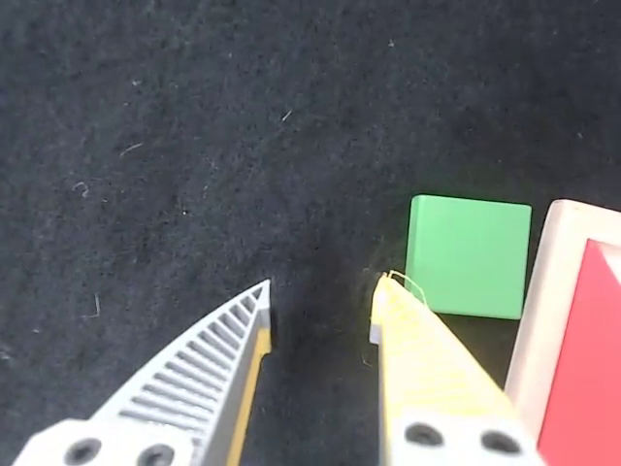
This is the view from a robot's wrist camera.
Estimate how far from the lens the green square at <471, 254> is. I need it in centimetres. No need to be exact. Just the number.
13

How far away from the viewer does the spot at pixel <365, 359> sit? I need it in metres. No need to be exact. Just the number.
0.14

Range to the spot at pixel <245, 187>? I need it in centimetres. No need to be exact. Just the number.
14

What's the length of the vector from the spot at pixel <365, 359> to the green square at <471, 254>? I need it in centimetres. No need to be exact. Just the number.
5

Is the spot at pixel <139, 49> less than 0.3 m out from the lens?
Yes.

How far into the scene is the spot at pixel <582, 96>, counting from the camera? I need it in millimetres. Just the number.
140

